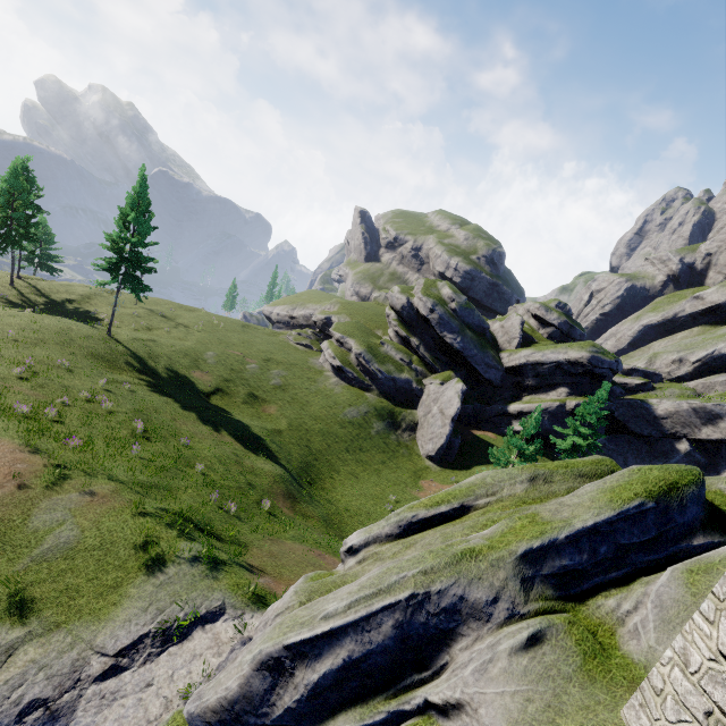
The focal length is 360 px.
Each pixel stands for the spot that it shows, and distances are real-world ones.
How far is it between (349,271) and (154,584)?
73841mm

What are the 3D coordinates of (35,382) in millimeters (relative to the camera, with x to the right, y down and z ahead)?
(-19877, 1206, 22047)

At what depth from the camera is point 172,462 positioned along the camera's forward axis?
20.3 m

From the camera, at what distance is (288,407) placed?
124 ft

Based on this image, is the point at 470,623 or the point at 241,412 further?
the point at 241,412

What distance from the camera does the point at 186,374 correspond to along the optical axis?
114 ft

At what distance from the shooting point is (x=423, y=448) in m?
39.7

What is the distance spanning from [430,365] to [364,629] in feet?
138

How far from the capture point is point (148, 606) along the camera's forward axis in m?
10.7

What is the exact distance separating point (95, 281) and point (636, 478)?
40.1 meters

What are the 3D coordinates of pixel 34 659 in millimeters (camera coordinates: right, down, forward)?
(-8375, 7565, 9258)

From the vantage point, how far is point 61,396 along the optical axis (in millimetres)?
21781

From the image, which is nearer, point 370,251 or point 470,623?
point 470,623

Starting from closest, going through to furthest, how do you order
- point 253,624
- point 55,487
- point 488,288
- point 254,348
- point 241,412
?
point 253,624 → point 55,487 → point 241,412 → point 254,348 → point 488,288

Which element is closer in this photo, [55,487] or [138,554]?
[138,554]

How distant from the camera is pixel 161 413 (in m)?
26.5

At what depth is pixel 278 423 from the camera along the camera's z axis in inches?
1374

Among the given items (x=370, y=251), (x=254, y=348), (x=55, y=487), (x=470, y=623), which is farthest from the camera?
(x=370, y=251)

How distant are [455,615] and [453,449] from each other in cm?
3389

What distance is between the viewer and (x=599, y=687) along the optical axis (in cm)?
521

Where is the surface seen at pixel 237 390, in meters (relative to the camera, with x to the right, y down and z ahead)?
(-12.70, 2.82, 36.78)

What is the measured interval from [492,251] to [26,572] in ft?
241

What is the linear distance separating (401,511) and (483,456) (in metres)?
33.2
